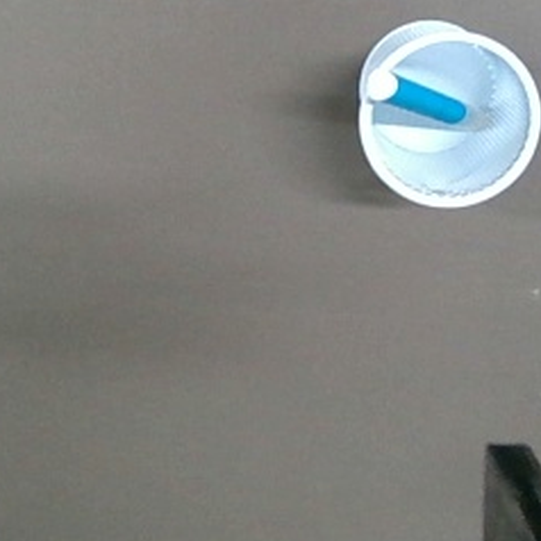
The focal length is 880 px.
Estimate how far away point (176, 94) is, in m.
0.543
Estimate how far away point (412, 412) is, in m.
0.576
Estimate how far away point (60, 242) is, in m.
0.567
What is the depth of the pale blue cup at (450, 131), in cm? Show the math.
Actual size ≈ 9.4 cm
Opposite edges: (450, 23), (450, 207)
Size in pixels = 207 - 23 = 184 px
Depth = focal length · actual size / size in pixels = 880 · 9.4 / 184 = 45.0 cm
